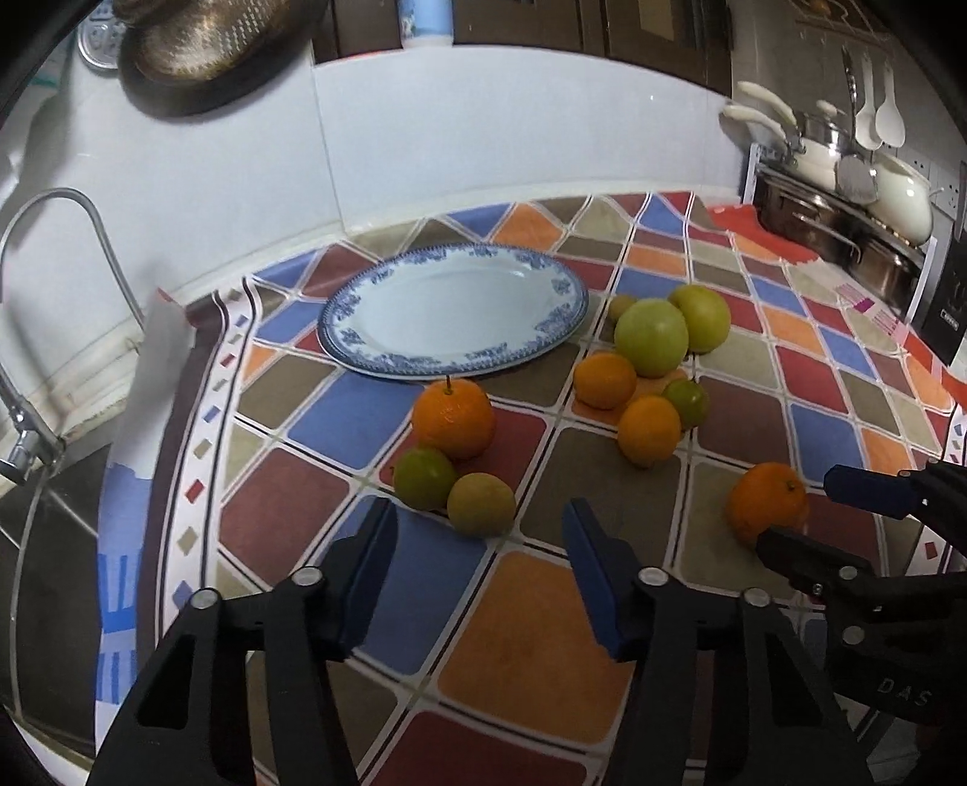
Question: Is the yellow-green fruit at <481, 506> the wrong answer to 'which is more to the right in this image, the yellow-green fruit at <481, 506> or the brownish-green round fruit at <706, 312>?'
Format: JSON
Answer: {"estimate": "yes"}

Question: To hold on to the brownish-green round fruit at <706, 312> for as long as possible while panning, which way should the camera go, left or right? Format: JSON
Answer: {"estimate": "right"}

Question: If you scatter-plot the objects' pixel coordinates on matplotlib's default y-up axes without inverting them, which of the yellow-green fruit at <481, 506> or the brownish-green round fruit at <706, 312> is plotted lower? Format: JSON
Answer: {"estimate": "the brownish-green round fruit"}

